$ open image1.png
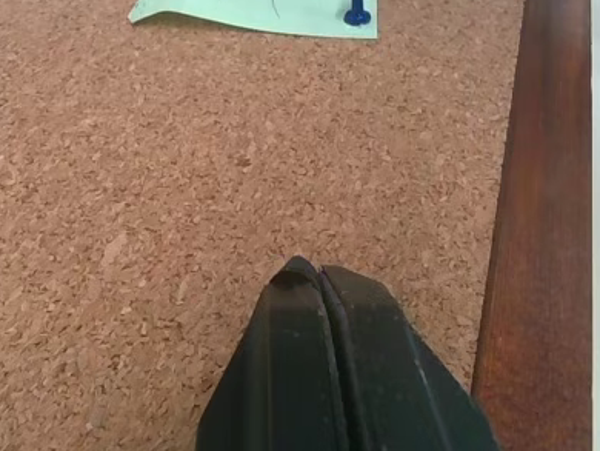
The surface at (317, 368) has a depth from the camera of 0.071m.
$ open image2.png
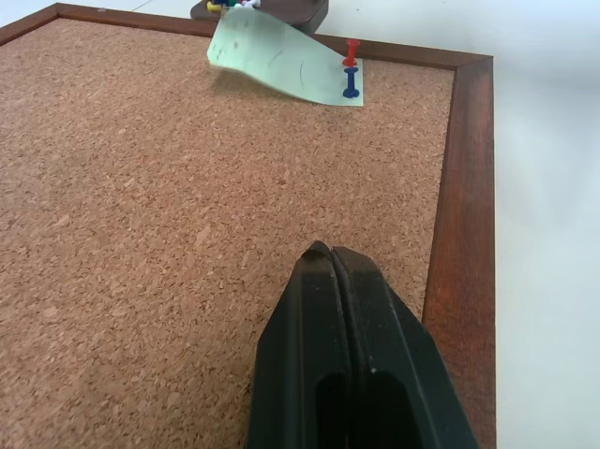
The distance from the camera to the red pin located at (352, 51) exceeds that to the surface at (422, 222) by 0.071m.
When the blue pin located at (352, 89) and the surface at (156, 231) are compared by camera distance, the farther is the blue pin located at (352, 89).
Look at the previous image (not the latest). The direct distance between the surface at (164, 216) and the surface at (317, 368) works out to 0.063m.
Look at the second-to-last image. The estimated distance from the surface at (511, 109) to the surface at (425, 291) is 0.061m.
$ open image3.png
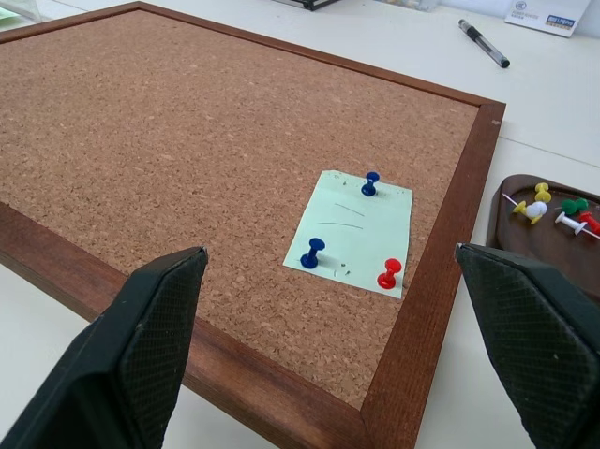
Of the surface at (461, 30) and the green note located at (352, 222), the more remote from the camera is the surface at (461, 30).
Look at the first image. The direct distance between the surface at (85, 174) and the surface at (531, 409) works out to 0.099m.
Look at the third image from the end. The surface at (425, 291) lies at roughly 0.112m from the camera.
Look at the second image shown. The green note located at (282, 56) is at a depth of 0.187m.
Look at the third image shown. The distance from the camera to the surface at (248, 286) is 0.145m.
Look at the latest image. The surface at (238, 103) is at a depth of 0.251m.
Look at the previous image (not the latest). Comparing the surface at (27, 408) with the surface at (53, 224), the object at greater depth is the surface at (53, 224).
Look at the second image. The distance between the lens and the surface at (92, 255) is 0.112m.
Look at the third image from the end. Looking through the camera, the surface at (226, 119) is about 0.145m away.
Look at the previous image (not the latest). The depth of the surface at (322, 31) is 0.255m.
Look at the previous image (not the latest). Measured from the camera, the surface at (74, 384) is 0.087m away.
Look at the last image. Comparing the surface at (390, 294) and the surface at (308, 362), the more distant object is the surface at (390, 294).
